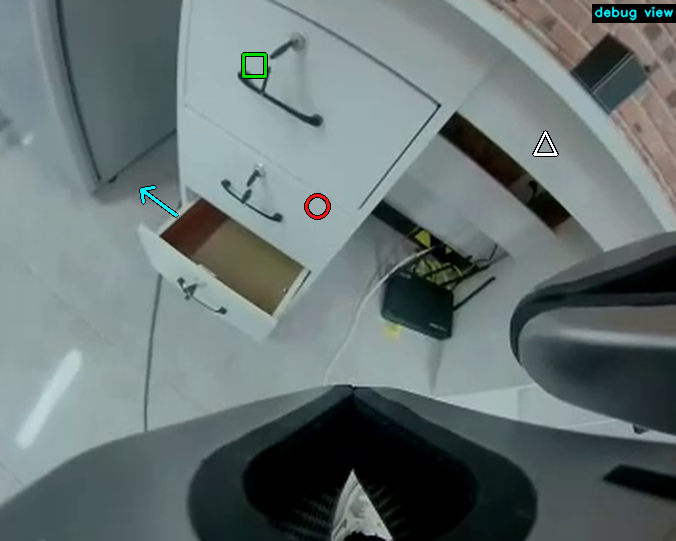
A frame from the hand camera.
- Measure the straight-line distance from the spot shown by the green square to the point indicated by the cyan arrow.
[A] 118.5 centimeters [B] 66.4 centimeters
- [B]
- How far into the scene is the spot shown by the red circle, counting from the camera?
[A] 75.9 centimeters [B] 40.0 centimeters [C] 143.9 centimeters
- [B]
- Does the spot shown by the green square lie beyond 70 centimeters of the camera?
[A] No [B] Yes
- [A]
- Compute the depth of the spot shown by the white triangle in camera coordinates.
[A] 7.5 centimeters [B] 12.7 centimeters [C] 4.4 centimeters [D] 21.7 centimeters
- [D]
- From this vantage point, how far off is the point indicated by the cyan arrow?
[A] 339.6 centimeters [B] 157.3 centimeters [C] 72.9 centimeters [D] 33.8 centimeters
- [C]
